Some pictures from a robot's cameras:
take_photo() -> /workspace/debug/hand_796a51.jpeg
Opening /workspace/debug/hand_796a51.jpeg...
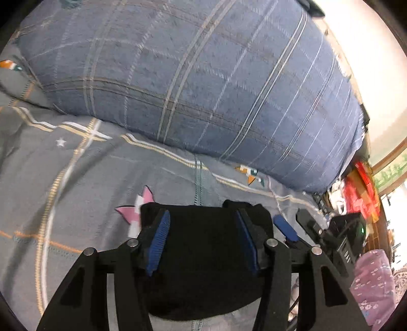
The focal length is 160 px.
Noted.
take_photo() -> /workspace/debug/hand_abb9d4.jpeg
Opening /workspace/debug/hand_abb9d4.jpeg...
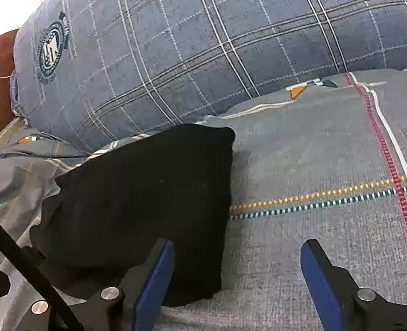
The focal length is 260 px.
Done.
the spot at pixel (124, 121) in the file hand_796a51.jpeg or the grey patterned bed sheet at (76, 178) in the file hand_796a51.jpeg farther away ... spot at pixel (124, 121) in the file hand_796a51.jpeg
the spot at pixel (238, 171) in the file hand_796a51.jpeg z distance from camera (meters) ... 0.373
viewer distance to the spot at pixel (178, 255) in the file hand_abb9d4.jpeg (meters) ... 0.139
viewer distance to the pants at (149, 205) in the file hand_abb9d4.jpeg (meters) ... 0.173
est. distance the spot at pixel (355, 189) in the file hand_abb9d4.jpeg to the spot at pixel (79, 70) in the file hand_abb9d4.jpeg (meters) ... 0.548
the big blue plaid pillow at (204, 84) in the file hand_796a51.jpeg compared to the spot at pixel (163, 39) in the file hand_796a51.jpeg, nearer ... spot at pixel (163, 39) in the file hand_796a51.jpeg
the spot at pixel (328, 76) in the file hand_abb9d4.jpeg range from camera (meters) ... 0.352
